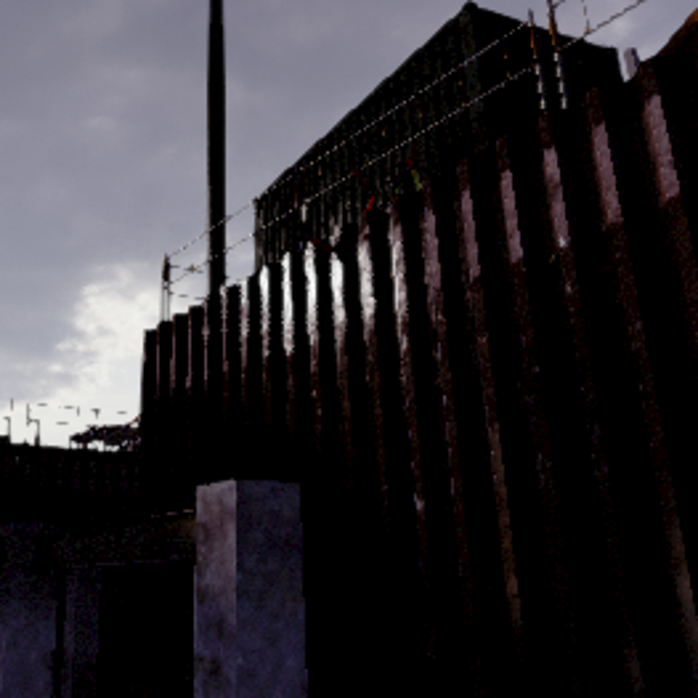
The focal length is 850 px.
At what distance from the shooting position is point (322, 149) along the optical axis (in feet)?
42.8

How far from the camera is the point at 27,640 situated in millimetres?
10014

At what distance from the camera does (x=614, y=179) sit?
282 inches

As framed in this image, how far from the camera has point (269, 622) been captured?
6.44 meters

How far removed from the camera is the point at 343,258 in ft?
32.3

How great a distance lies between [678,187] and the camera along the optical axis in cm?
673

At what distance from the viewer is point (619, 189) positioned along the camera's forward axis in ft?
23.4

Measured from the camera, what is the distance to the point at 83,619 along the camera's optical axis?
67.1 feet

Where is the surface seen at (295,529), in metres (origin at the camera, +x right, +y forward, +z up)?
(-0.46, 6.77, -1.35)

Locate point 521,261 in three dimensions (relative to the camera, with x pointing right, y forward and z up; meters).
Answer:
(1.49, 7.82, 0.84)

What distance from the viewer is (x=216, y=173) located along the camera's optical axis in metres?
14.1
